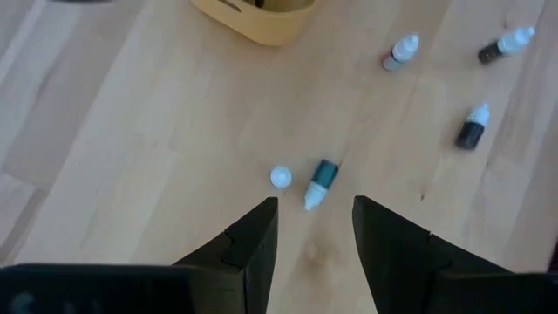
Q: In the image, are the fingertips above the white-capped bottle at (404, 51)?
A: No
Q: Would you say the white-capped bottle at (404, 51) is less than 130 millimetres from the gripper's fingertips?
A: No
